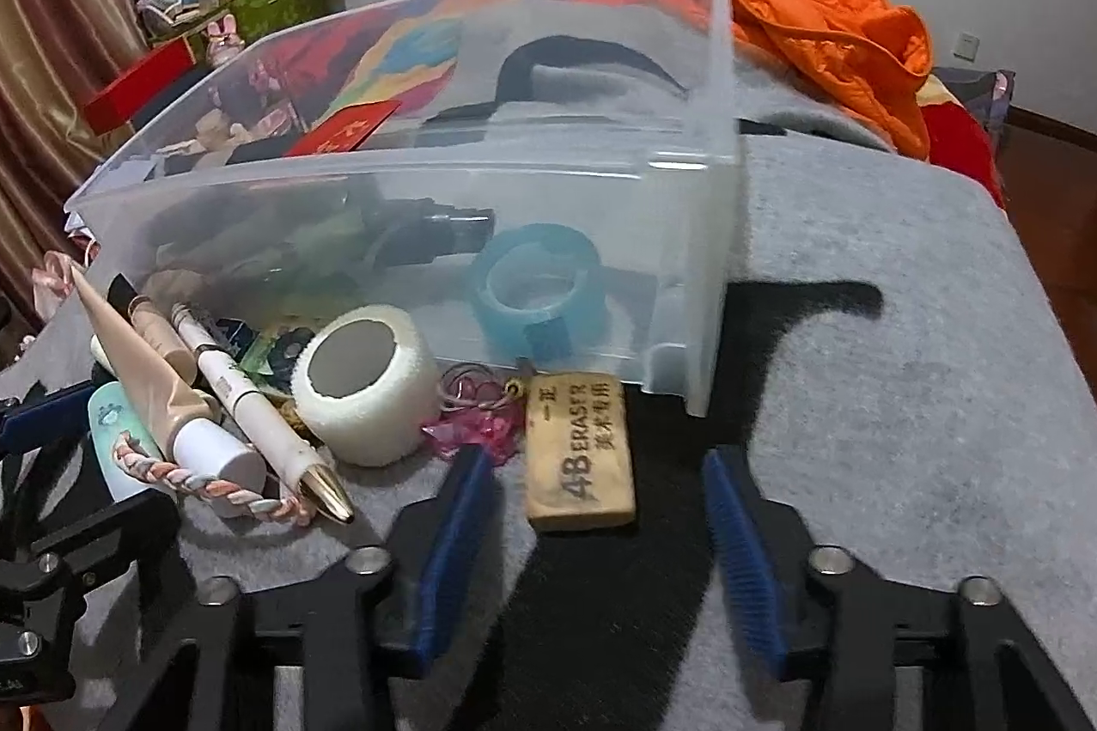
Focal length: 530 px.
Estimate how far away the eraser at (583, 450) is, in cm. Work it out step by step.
Real size ≈ 2.5 cm
Endpoints: (524, 453), (629, 448)
Size in the image = √((629 − 524)² + (453 − 448)²) = 105 px
Depth = focal length × real size / size in the image = 530 × 2.5 / 105 = 12.6 cm
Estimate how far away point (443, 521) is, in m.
0.087
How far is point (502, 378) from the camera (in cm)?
14.6
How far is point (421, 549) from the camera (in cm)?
8.0
